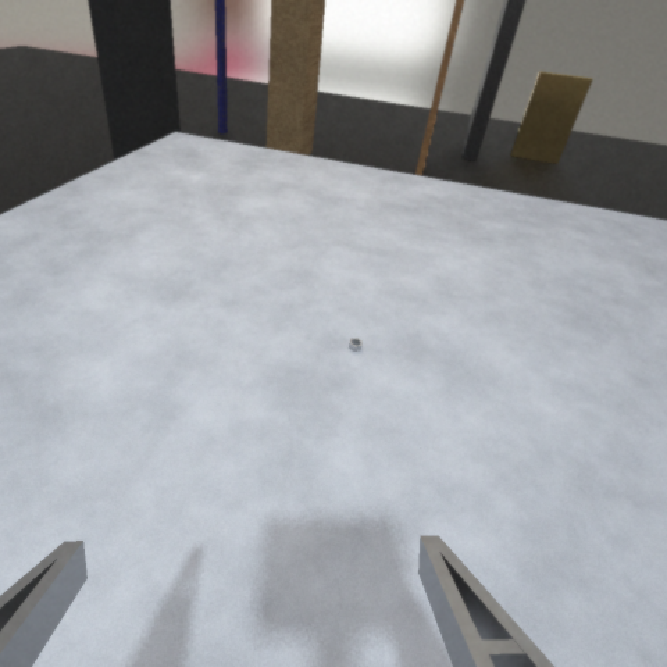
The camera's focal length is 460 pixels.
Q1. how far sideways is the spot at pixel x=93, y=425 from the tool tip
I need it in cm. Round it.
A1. left by 11

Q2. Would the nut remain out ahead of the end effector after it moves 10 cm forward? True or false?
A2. true

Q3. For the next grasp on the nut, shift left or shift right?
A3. right

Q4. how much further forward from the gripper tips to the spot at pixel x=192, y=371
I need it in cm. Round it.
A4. 22

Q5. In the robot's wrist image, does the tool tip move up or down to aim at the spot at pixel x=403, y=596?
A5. down

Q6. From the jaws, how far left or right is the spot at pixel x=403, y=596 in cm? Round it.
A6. right by 6

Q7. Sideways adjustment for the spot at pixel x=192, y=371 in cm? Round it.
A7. left by 6

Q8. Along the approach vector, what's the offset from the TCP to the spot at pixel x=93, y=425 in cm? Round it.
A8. 17

